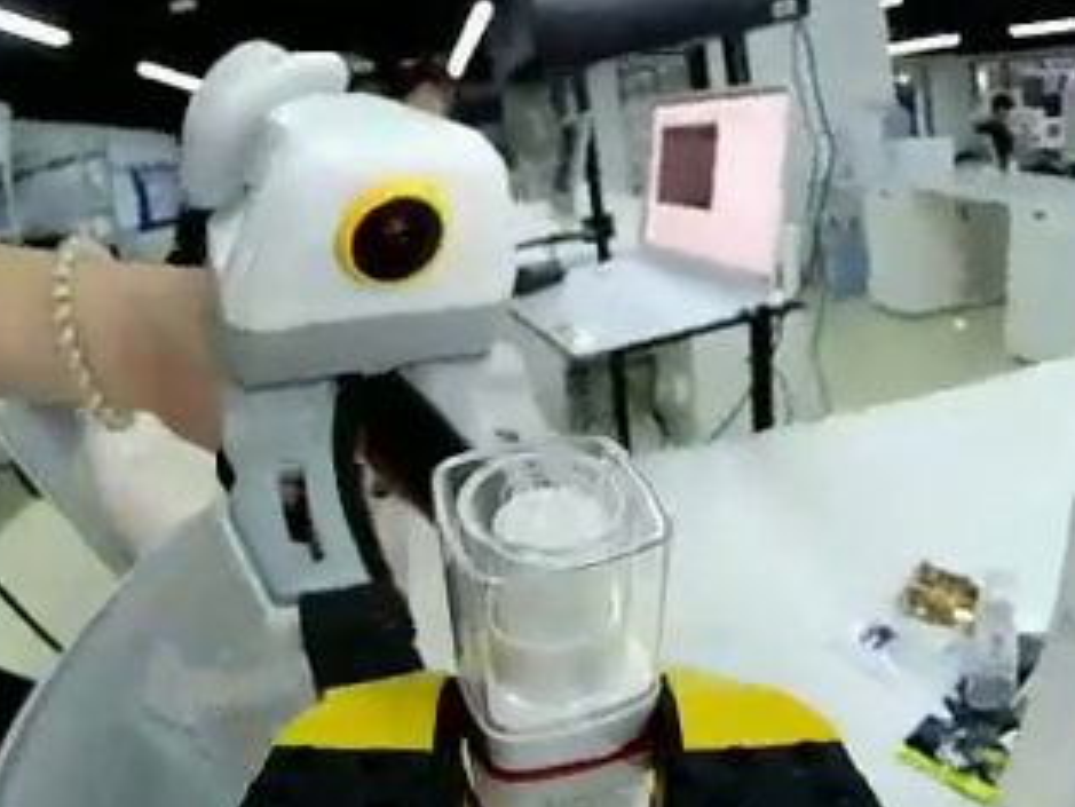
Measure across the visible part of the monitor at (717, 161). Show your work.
Actual size ≈ 22.3 cm
Opposite edges: (711, 264), (722, 92)
Size in the image = √((722 − 711)² + (264 − 92)²) = 172 px
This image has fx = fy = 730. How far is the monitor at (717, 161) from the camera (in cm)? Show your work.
Depth = focal length × actual size ÷ size in the image = 730 × 22.3 ÷ 172 = 94.6 cm
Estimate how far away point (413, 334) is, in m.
0.186
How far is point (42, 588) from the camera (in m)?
2.036
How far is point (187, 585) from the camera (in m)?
0.330
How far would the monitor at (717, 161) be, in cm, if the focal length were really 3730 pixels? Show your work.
Depth = focal length × actual size ÷ size in the image = 3730 × 22.3 ÷ 172 = 483.6 cm
